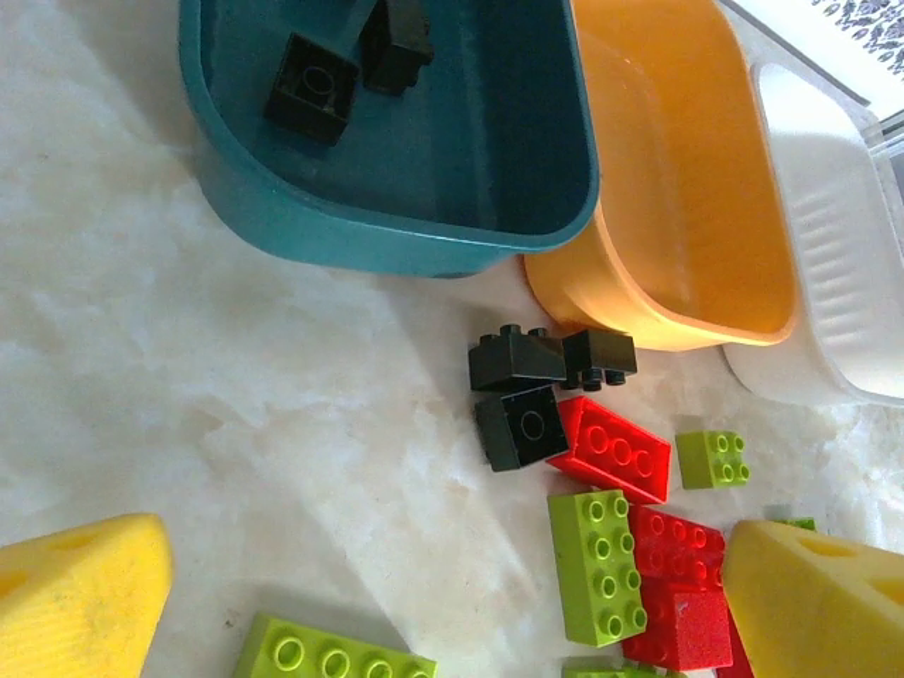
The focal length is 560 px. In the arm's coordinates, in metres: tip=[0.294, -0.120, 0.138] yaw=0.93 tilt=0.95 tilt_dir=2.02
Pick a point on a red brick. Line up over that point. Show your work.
Red brick: pixel (610, 448)
Spot straight below the gripper: (252, 545)
Offset right in the picture ≈ 0.156 m
Offset up in the picture ≈ 0.045 m
Picture right, in the arm's axes = (cos(yaw), sin(yaw)) = (cos(0.93), sin(0.93)) = (0.598, 0.802)
Picture up, in the arm's axes = (-sin(yaw), cos(yaw)) = (-0.802, 0.598)
Move = offset right * picture right + offset up * picture up = 0.156 * (0.598, 0.802) + 0.045 * (-0.802, 0.598) = (0.057, 0.152) m
Goal = tip + move = (0.294, -0.120) + (0.057, 0.152) = (0.351, 0.032) m
Distance to move = sqrt(0.057^2 + 0.152^2) = 0.162 m
Lined up before moving (within 0.02 m)? 0.162 >= 0.02, so no
